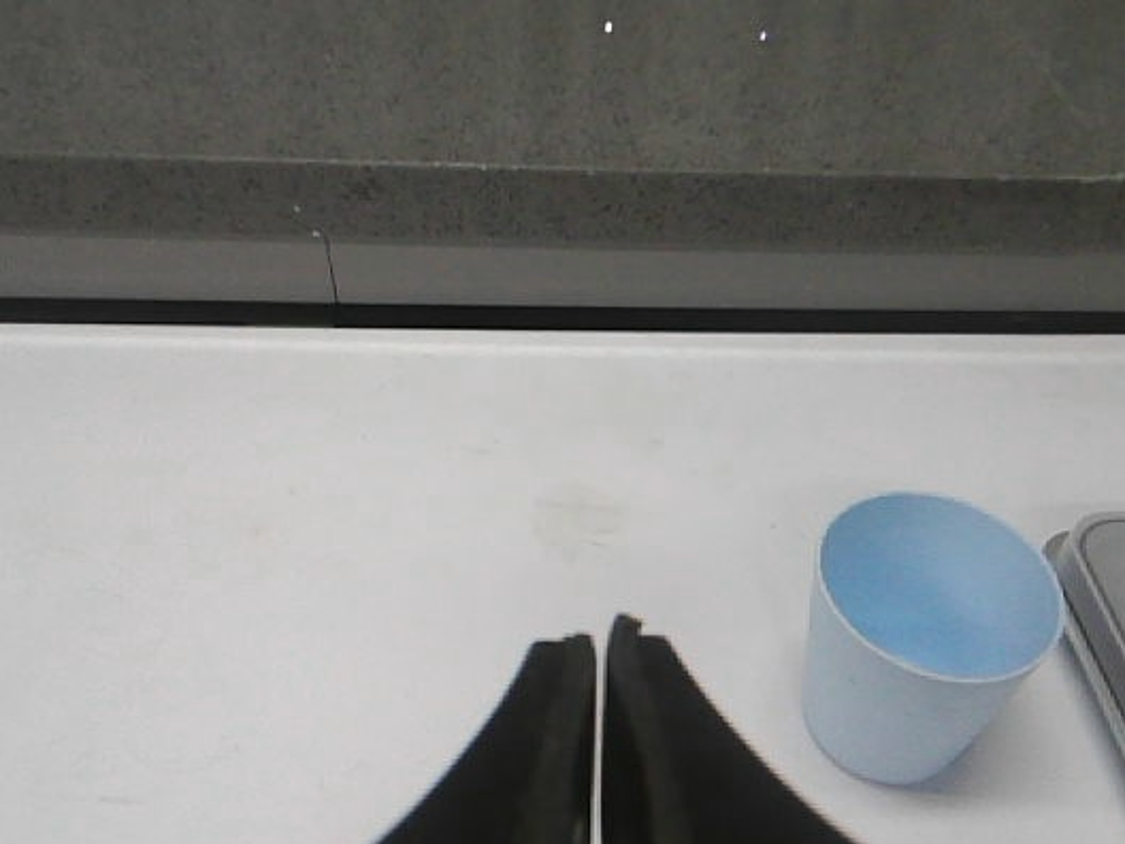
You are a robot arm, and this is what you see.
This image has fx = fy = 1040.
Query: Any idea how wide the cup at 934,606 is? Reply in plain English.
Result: roughly 9.9 centimetres
